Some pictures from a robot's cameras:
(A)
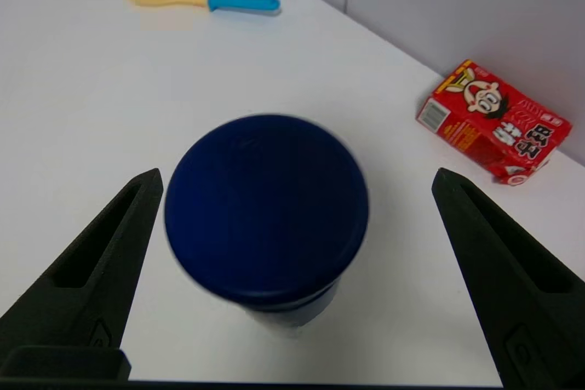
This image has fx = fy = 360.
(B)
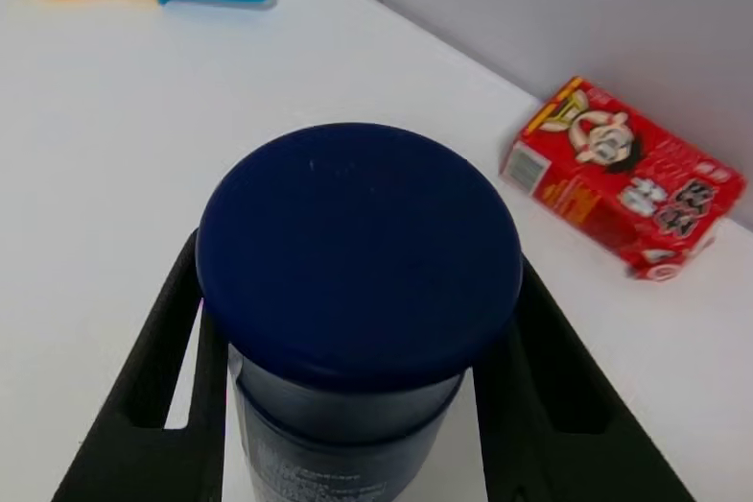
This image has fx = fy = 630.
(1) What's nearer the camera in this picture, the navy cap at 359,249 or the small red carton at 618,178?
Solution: the navy cap
